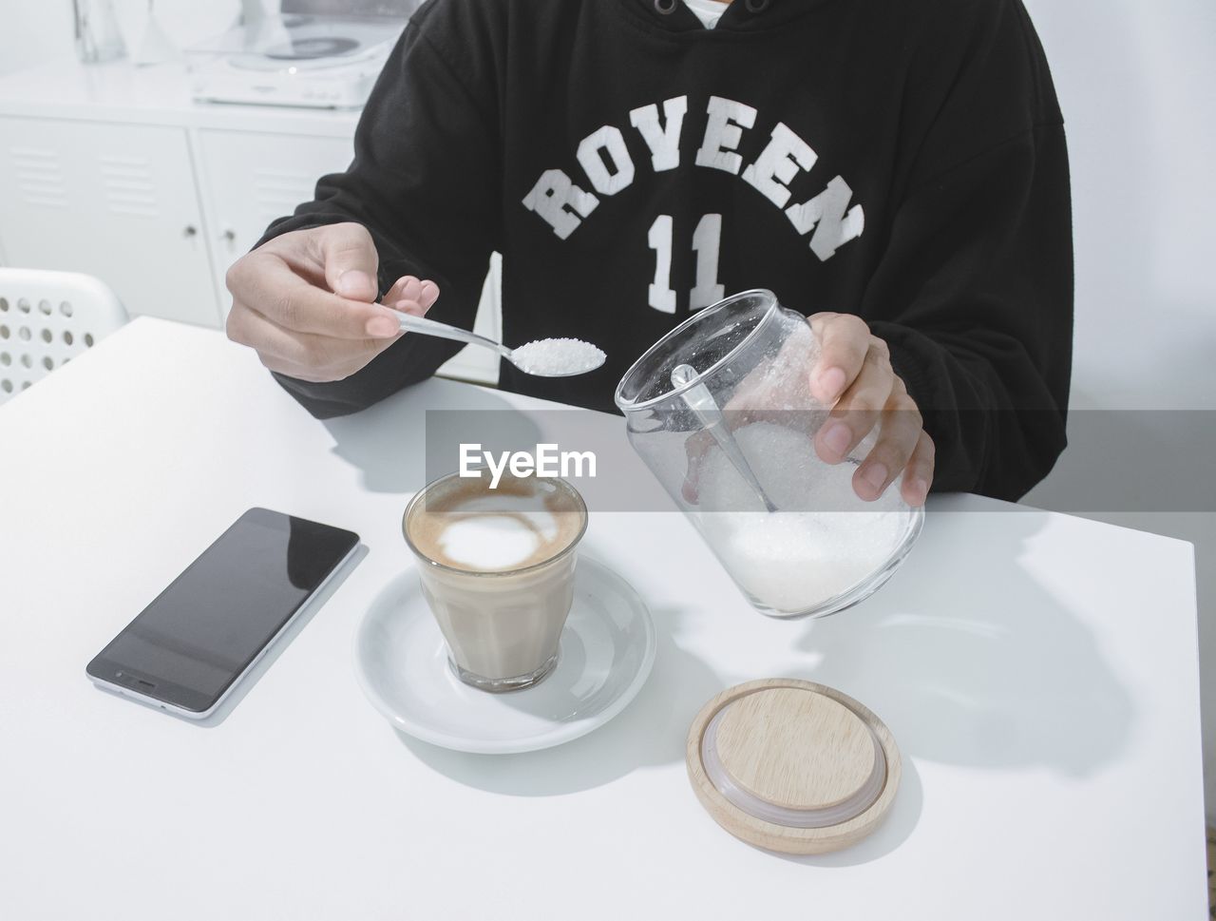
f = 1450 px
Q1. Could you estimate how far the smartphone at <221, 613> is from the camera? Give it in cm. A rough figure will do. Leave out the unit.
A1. 71

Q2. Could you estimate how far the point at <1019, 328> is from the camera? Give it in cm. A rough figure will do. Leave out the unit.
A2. 88

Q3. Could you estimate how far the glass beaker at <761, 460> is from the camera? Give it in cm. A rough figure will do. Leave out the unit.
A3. 64

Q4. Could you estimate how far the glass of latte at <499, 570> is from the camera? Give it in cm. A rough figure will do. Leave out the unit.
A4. 64

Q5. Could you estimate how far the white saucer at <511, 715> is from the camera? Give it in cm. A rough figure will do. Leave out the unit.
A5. 66

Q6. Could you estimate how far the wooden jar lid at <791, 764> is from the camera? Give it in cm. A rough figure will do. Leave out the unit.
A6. 63

